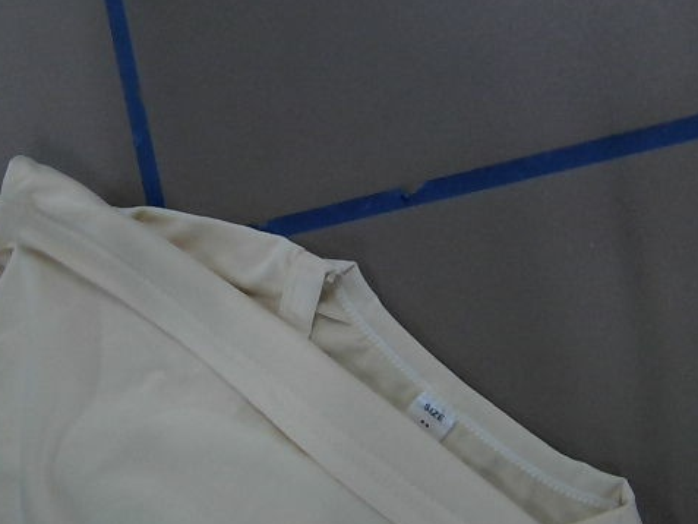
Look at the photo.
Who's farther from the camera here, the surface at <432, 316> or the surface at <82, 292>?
The surface at <82, 292>
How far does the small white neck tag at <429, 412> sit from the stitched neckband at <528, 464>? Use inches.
1.9 inches
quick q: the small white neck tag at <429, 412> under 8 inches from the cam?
No
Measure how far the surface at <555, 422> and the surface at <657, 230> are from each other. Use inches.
3.7 inches
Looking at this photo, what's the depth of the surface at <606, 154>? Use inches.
11.3 inches
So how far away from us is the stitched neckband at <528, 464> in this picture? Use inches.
11.6 inches
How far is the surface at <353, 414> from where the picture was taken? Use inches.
12.2 inches
